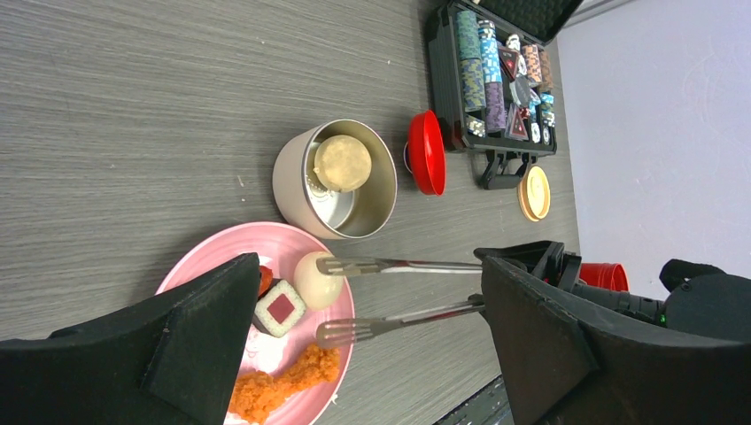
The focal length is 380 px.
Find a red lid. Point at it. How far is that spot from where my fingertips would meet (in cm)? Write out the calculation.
Where the fingertips would meet: pixel (368, 260), depth ≈ 14.9 cm
Red lid: pixel (429, 176), depth ≈ 45.7 cm
Ahead = object depth − fingertip depth = 45.7 − 14.9 = 30.8 cm
Right of the fingertips ≈ 6.7 cm
Down from the fingertips ≈ -6.3 cm
Straight-line distance = √(ahead² + right² + down²) = √(30.8² + 6.7² + (-6.3)²) = 32.1 cm
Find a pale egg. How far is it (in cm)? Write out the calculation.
Pixel: (316, 287)
Edge pixels: (305, 256), (330, 305)
Apparent size = √((330 − 305)² + (305 − 256)²) = 55 px
Actual size ≈ 5.2 cm
Depth = focal length × actual size ÷ apparent size = 380 × 5.2 ÷ 55 = 35.9 cm
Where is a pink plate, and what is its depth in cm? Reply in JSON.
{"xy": [280, 243], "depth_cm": 35.9}
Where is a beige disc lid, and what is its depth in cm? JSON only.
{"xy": [533, 186], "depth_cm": 75.7}
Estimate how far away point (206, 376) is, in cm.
10.3
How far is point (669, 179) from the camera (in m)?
0.83
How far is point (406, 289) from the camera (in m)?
0.50
